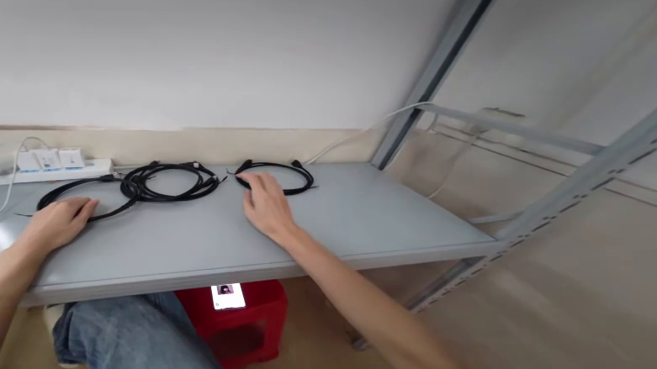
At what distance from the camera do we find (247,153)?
26.13 inches

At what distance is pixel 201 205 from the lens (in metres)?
0.467

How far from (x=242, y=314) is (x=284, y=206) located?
1.359 ft

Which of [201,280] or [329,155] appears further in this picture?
[329,155]

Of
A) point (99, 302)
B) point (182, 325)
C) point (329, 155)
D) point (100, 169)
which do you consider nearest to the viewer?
point (99, 302)

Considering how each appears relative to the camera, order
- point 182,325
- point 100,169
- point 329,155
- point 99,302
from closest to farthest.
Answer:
point 99,302, point 182,325, point 100,169, point 329,155

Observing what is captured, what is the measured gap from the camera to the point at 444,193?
87.2cm

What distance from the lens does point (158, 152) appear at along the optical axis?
555 millimetres

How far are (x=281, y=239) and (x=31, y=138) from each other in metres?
0.539

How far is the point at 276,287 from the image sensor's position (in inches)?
26.34

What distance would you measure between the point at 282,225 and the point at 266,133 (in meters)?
0.362

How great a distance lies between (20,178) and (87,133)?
18.7 centimetres

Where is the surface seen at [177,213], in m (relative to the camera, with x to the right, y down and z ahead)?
(-0.259, 0.071, 0.421)

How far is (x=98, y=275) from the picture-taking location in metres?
0.271

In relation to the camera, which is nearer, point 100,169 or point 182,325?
point 182,325

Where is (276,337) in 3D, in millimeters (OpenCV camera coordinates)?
(-147, 592, 786)

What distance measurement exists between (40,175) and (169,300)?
1.418 ft

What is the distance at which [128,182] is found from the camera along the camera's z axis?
0.459 meters

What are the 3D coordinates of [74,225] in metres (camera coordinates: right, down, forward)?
(-0.365, 0.085, 0.297)

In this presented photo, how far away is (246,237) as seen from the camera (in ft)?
1.384

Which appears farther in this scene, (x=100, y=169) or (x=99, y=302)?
(x=100, y=169)

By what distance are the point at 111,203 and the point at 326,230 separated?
15.99 inches

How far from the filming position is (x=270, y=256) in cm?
40.5
